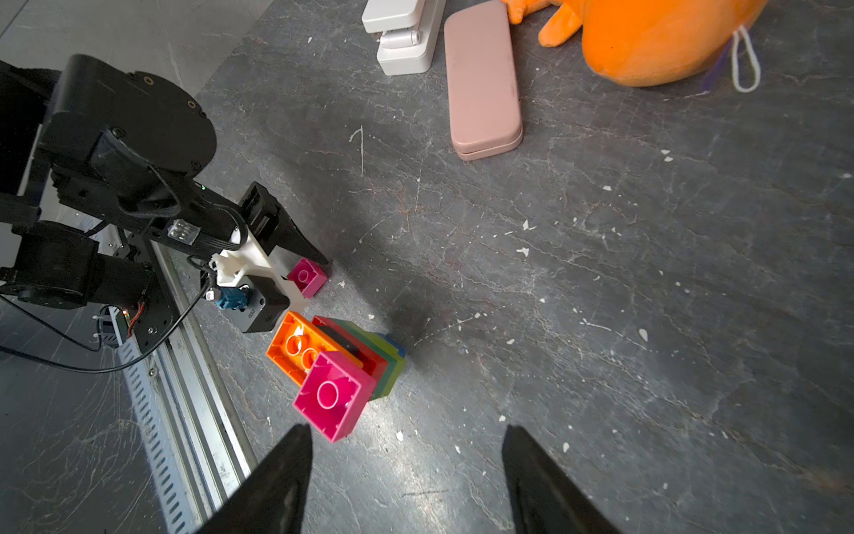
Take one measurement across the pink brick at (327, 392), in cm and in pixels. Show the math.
Actual size ~ 3.5 cm
Edge pixels: (304, 380), (362, 411)
Size in pixels = sqrt((362 - 304)**2 + (411 - 380)**2) = 66 px
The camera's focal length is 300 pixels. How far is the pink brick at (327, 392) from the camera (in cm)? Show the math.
Depth = focal length * actual size / size in pixels = 300 * 3.5 / 66 = 15.9 cm
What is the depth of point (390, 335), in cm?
30.9
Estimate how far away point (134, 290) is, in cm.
43.1
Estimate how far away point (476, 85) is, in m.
0.306
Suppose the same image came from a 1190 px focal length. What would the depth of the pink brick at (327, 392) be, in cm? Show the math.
Depth = focal length * actual size / size in pixels = 1190 * 3.5 / 66 = 63.1 cm
